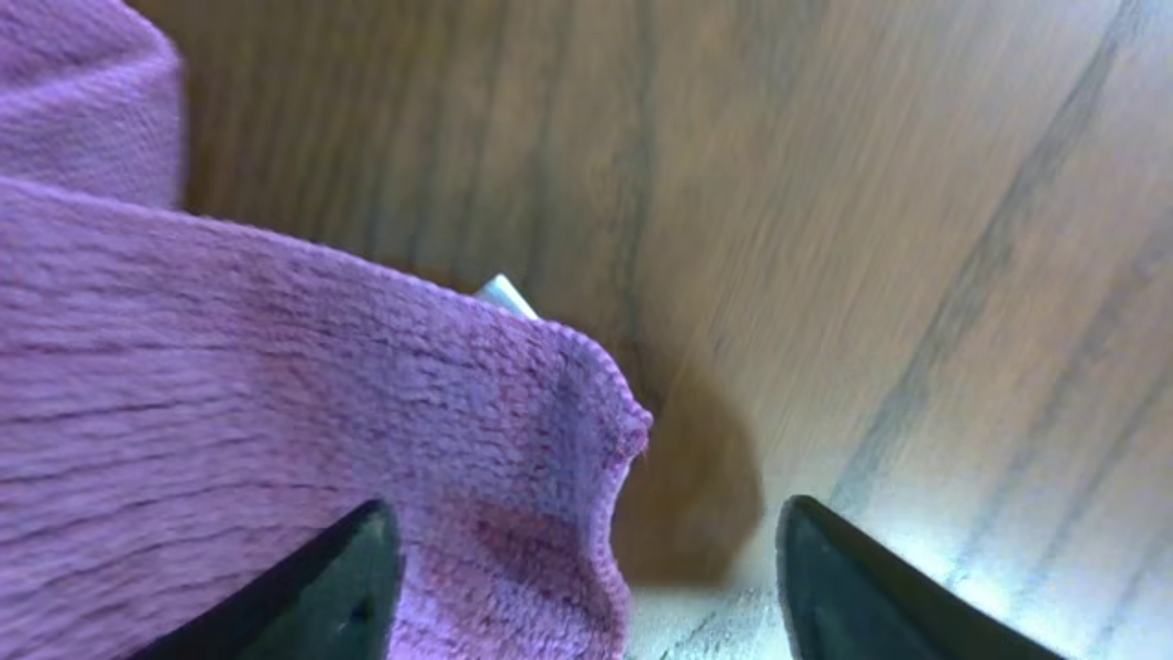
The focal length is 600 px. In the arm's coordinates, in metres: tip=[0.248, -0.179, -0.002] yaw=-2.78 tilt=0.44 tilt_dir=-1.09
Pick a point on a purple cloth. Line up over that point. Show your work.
Purple cloth: at (250, 384)
Going straight down, the gripper lands at: (580, 543)
Error right in the image ≈ -0.051 m
Error up in the image ≈ 0.026 m
Image right, in the arm's axes = (cos(yaw), sin(yaw)) = (cos(-2.78), sin(-2.78)) = (-0.935, -0.354)
Image up, in the arm's axes = (-sin(yaw), cos(yaw)) = (0.354, -0.935)
Move = error right × image right + error up × image up = -0.051 × (-0.935, -0.354) + 0.026 × (0.354, -0.935) = (0.057, -0.006) m
Target = tip + move = (0.248, -0.179) + (0.057, -0.006) = (0.305, -0.185) m
Length of the move = √(0.057² + (-0.006)²) = 0.057 m
Lined up to begin with (within 0.02 m)? 0.057 ≥ 0.02, so no
